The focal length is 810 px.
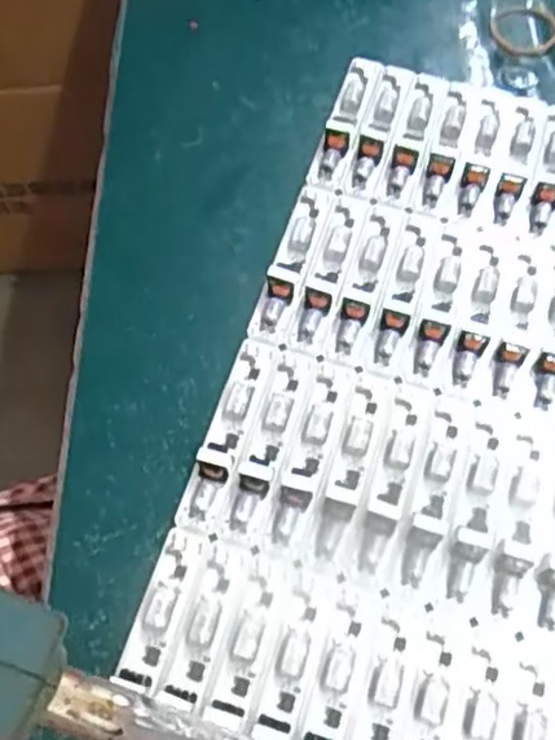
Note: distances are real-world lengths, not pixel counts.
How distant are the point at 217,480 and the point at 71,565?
5.7 centimetres

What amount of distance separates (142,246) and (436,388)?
0.13 meters

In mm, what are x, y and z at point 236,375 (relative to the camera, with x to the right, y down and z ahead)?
(-15, 2, 299)

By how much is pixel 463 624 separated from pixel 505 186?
0.566 feet

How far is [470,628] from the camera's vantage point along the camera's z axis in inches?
10.25

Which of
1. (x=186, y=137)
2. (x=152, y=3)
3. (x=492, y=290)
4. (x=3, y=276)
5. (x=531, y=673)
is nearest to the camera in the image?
(x=531, y=673)

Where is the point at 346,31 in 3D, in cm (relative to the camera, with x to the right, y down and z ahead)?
(3.2, -15.7, 37.1)

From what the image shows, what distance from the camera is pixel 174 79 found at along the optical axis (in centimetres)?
35.3

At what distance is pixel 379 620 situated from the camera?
26.4 cm

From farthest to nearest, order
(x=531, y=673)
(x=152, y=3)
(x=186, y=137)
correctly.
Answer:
(x=152, y=3) → (x=186, y=137) → (x=531, y=673)

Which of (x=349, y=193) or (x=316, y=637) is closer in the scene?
(x=316, y=637)

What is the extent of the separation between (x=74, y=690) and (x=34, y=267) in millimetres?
995

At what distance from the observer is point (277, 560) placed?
0.27 m

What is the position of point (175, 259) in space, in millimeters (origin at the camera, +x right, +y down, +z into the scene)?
(-41, -44, 321)

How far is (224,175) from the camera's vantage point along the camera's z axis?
0.34 metres

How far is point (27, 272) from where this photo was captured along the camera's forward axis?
3.641 ft

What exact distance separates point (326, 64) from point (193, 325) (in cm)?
14.4

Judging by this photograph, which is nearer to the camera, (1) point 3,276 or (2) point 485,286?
(2) point 485,286

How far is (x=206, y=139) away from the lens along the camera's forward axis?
34.2 cm

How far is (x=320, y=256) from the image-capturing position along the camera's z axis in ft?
1.04

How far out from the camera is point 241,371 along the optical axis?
30.1 centimetres

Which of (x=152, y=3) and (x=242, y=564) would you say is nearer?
(x=242, y=564)

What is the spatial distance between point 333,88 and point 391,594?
219 millimetres
